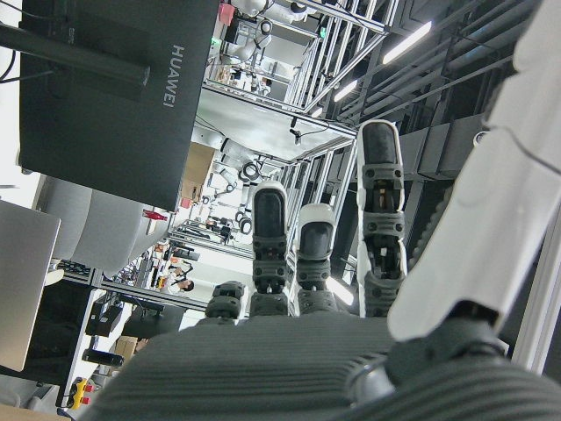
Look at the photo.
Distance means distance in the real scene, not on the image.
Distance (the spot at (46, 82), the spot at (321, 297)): 76.4 cm
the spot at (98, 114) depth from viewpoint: 76.8 cm
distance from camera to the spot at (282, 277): 20.6 cm
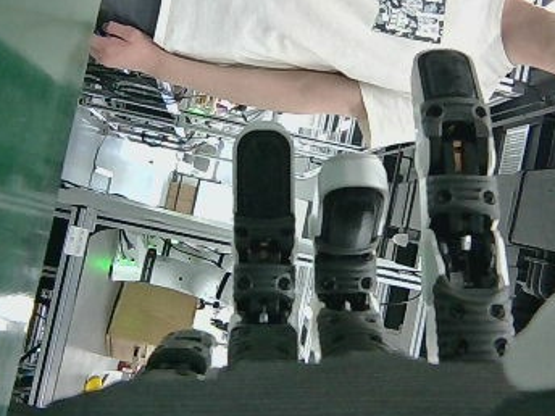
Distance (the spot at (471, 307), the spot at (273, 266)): 5.7 cm
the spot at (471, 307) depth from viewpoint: 18.4 cm
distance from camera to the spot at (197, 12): 116.7 cm
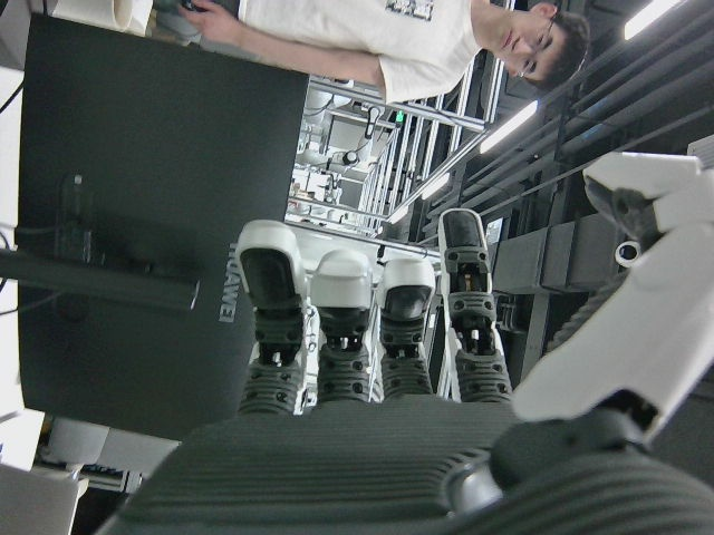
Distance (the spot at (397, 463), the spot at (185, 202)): 57.2 cm
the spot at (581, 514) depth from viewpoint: 6.9 cm
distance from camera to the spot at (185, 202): 61.3 cm
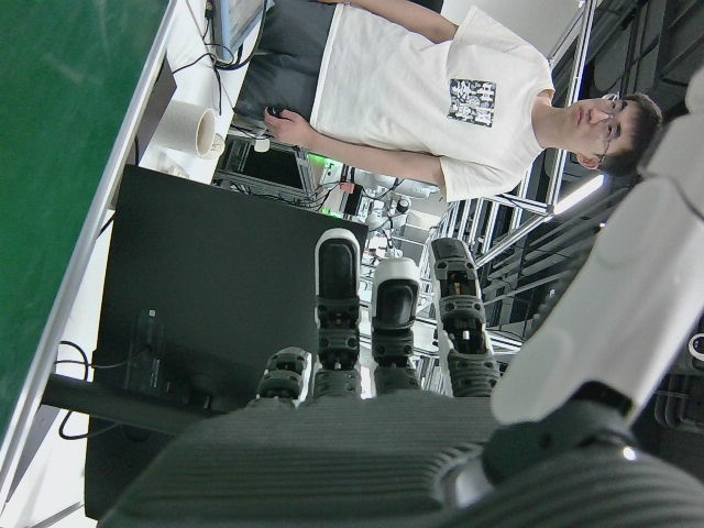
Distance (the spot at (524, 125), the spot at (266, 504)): 148.5 cm
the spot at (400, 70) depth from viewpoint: 136.0 cm
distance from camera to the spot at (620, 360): 8.0 cm
